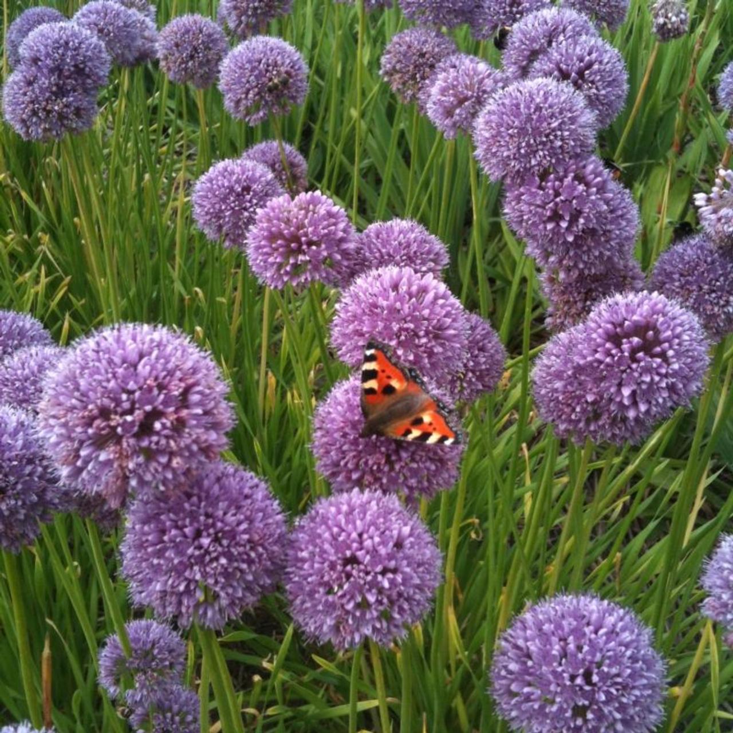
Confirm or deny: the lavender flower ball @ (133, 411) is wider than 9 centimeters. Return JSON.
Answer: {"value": false}
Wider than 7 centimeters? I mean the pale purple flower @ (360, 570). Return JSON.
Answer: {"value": false}
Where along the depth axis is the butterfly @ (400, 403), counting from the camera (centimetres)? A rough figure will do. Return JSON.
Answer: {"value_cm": 50}
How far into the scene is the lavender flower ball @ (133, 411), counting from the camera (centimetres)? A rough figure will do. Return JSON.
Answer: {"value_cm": 46}
